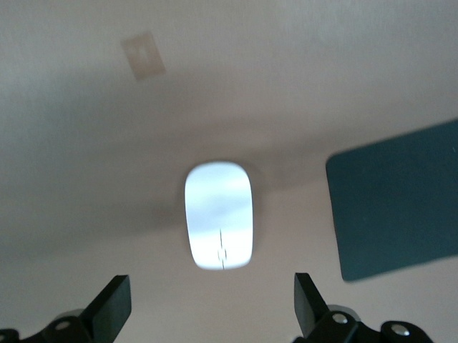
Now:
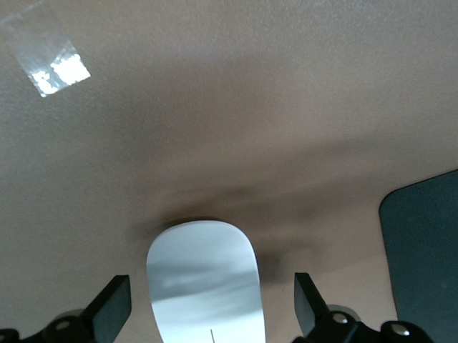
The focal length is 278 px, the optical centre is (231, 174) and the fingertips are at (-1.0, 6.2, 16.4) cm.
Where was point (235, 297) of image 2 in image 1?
[236, 212]
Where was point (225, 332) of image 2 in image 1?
[229, 235]
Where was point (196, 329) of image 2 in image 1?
[211, 232]
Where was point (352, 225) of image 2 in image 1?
[310, 173]
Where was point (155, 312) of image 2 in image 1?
[187, 222]
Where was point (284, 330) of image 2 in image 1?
[265, 239]
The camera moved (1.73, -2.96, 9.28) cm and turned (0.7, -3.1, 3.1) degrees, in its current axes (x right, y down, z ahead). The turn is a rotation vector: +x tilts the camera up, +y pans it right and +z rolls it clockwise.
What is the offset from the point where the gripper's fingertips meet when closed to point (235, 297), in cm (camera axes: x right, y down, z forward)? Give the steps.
Same point in image 1: (236, 212)
Lens distortion: small
Without the rotation = (236, 212) rotated by (-0.7, 3.1, -3.1) degrees = (253, 215)
Shift in y = 215 - 297 = -82 px
Pixels from centre = 215 - 174 = 41 px
Depth = (focal length * move down - pixels from centre * move ahead) / shift = (278 * (-2.96) - 41 * 9.28) / (-82) = (-822.88 - 380.48) / (-82) = -1203.36 / (-82) = 14.7 cm
Right of the camera = (x - centre x) * depth / focal length = (235 - 231) * 14.7 / 278 = 0.2 cm
Down from the camera = (y - centre y) * depth / focal length = (297 - 174) * 14.7 / 278 = 6.5 cm
From the fingertips = (right, down, depth) - fingertips = (0.2, 6.5, 14.7) - (-1.0, 6.2, 16.4) = (1.2, 0.3, -1.7) cm
Between the fingers? yes
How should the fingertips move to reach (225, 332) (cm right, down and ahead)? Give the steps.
Same point in image 1: (229, 235)
Lens distortion: small
Without the rotation = (229, 235) rotated by (-0.7, 3.1, -3.1) degrees = (247, 238)
Shift in y = 238 - 332 = -94 px
Pixels from centre = 238 - 174 = 64 px
Depth = (focal length * move down - pixels from centre * move ahead) / shift = (278 * (-2.96) - 64 * 9.28) / (-94) = (-822.88 - 593.92) / (-94) = -1416.8 / (-94) = 15.1 cm
Right of the camera = (x - centre x) * depth / focal length = (225 - 231) * 15.1 / 278 = -0.3 cm
Down from the camera = (y - centre y) * depth / focal length = (332 - 174) * 15.1 / 278 = 8.6 cm
From the fingertips = (right, down, depth) - fingertips = (-0.3, 8.6, 15.1) - (-1.0, 6.2, 16.4) = (0.7, 2.4, -1.3) cm
Between the fingers? no
